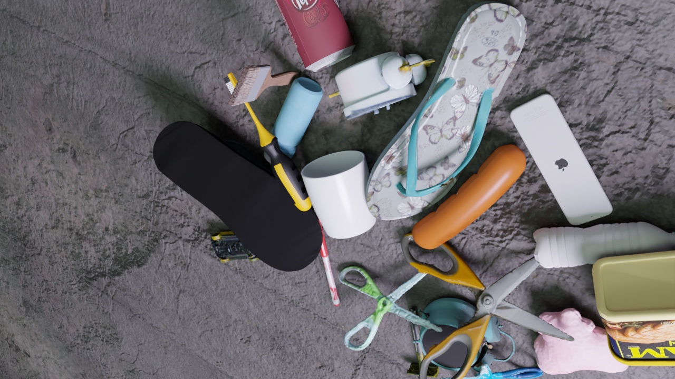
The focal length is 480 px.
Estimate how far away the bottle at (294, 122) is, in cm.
62.6
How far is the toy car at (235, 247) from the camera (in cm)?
75.6
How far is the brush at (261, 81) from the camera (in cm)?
55.3
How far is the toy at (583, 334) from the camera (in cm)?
56.2
